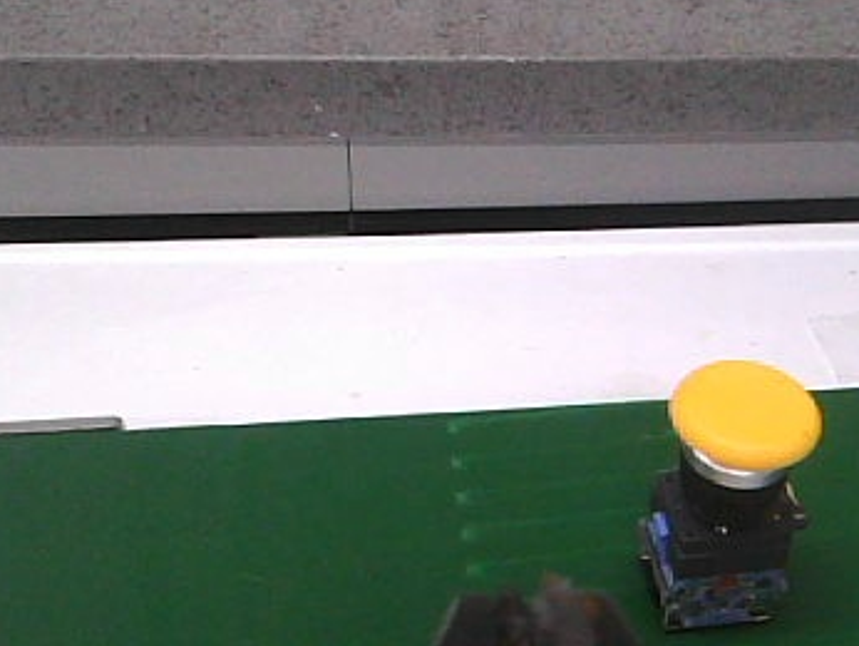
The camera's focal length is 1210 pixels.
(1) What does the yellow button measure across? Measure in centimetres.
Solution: About 3.8 centimeters
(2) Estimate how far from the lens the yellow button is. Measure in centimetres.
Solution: About 31.0 centimeters
